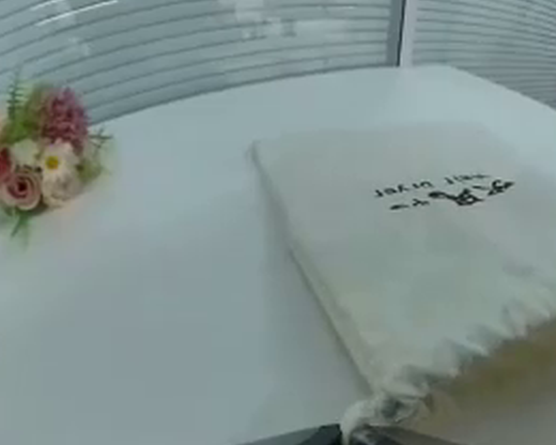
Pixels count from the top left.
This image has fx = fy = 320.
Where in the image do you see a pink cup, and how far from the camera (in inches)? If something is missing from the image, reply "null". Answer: null
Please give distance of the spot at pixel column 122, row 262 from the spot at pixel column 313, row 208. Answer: About 5.4 inches.
